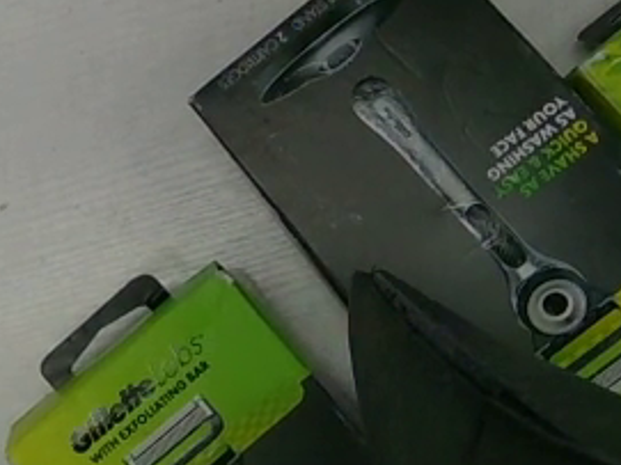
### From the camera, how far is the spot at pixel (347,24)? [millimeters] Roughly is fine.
302 mm

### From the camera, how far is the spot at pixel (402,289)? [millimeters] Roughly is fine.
135 mm

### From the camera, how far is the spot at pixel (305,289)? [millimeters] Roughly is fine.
350 mm

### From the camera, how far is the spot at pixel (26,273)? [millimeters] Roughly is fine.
353 mm

